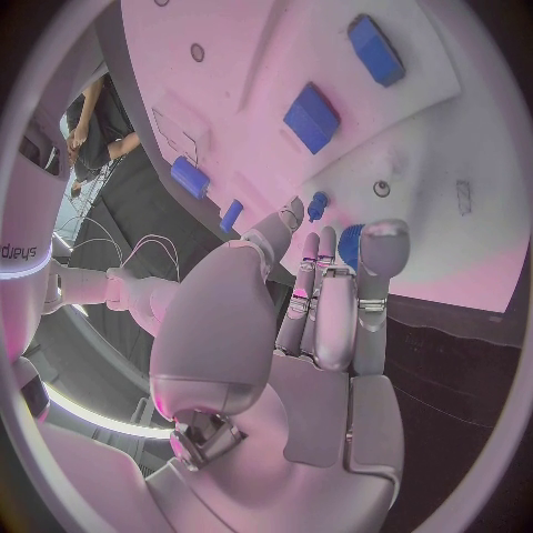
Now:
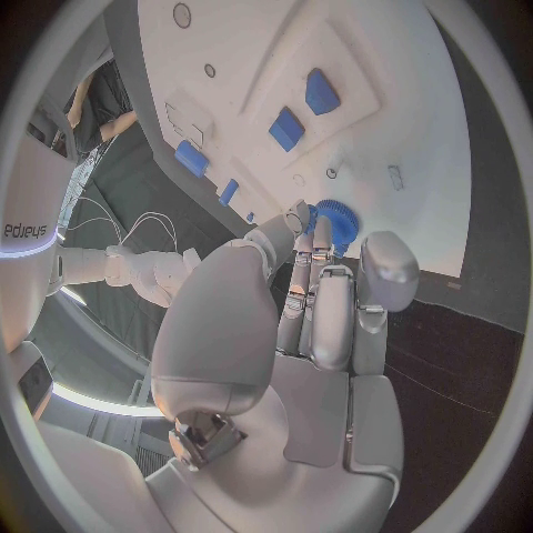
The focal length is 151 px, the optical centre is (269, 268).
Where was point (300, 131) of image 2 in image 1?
[333, 122]
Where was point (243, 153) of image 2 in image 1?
[248, 166]
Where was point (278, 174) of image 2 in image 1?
[294, 192]
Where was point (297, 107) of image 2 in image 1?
[328, 81]
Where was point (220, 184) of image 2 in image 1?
[223, 206]
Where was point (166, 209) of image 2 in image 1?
[172, 230]
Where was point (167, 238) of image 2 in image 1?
[170, 262]
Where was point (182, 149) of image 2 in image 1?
[178, 165]
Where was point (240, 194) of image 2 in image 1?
[245, 217]
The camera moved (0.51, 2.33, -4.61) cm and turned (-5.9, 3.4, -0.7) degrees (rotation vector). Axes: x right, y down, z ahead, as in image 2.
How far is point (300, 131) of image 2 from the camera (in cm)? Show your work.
Same point in image 1: (333, 122)
Lens distortion: too large to triangulate
Depth by eye ~ 9.8 cm
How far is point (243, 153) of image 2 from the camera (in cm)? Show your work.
Same point in image 1: (248, 166)
Lens distortion: too large to triangulate
Depth by eye ~ 17.6 cm
